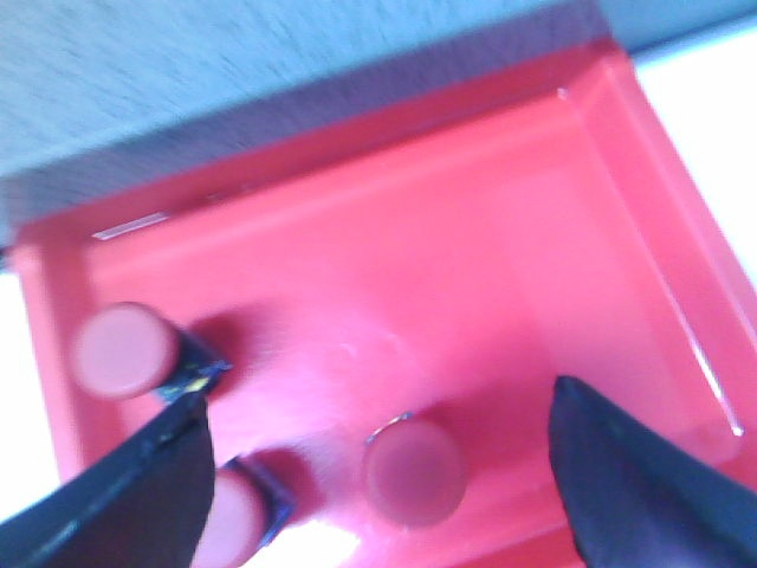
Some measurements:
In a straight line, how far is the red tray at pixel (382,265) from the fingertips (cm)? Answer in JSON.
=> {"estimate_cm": 20.1}
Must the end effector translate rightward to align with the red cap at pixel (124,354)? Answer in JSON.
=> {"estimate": false}
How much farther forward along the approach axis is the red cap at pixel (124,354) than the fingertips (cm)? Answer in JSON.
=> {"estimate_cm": 10.5}
